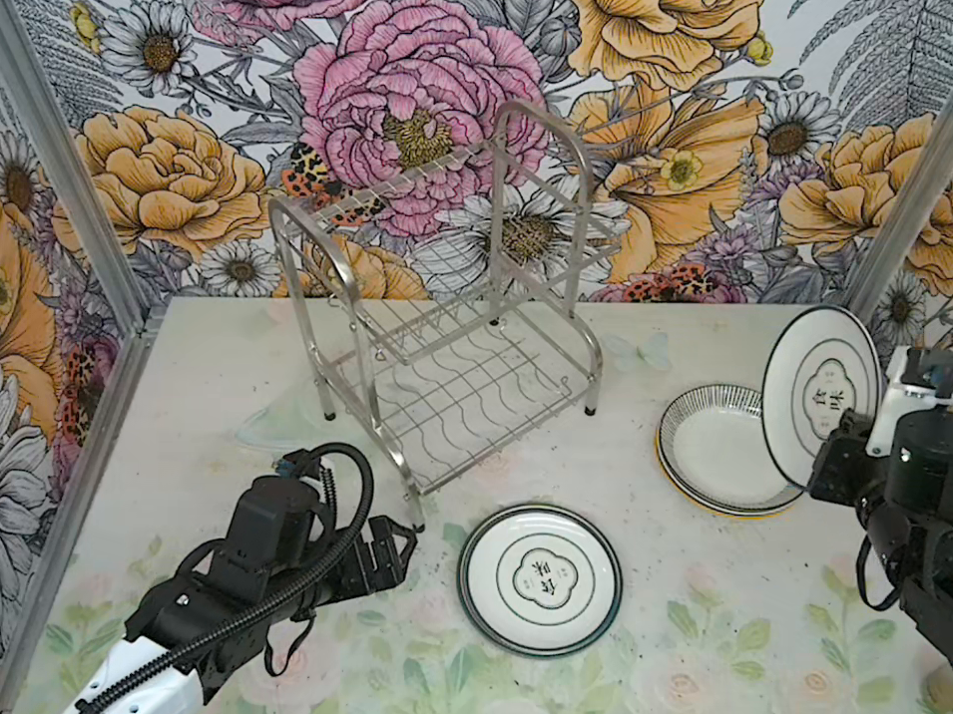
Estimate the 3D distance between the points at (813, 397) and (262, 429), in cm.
72.6
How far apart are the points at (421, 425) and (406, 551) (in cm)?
30.0
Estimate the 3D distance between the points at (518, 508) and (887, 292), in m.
0.71
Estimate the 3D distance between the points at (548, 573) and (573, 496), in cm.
14.0
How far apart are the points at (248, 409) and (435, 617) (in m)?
0.43
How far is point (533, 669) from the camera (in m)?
0.87
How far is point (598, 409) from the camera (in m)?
1.11
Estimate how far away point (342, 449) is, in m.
0.67
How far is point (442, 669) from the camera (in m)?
0.87
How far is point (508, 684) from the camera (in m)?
0.86
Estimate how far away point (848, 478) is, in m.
0.62
